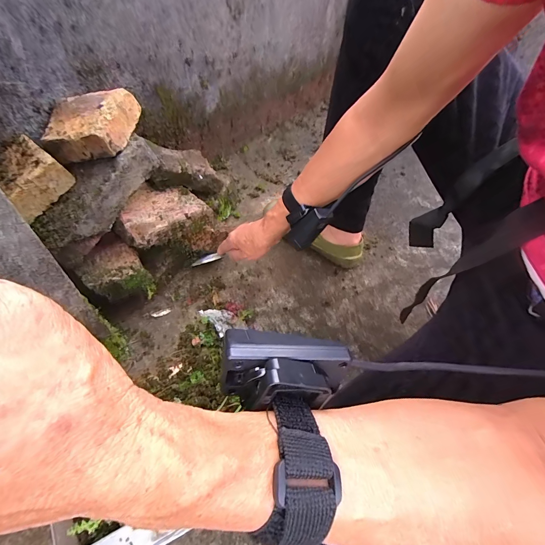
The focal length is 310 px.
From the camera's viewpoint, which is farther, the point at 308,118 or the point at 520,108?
the point at 308,118

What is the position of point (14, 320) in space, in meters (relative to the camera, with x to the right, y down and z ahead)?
(-0.080, 0.015, 0.096)

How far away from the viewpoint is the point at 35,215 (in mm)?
437

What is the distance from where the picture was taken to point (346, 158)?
36.4 centimetres

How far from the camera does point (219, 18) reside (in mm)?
656

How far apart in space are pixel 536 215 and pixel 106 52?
640 mm

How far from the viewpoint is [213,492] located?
109 mm

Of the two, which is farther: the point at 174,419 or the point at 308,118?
the point at 308,118

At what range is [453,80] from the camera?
25.6cm

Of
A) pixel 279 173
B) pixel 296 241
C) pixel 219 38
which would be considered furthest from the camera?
pixel 279 173

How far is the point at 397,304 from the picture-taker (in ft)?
2.018

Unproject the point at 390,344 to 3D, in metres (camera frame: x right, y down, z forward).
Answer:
(0.217, 0.133, 0.564)

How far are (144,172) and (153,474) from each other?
0.465m

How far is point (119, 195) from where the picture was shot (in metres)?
0.461

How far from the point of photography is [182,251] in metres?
0.607

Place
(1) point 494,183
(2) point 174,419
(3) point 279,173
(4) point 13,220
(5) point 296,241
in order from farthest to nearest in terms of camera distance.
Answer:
(3) point 279,173 > (5) point 296,241 > (1) point 494,183 > (4) point 13,220 > (2) point 174,419

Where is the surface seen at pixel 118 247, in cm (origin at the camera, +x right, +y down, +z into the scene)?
(-25.9, -4.3, 51.8)

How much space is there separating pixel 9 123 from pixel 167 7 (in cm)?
33.9

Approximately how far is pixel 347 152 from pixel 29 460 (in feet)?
1.212

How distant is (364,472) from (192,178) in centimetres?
57.5

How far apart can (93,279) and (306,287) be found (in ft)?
1.237

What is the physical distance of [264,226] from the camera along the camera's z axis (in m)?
0.481

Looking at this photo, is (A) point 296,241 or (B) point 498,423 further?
(A) point 296,241
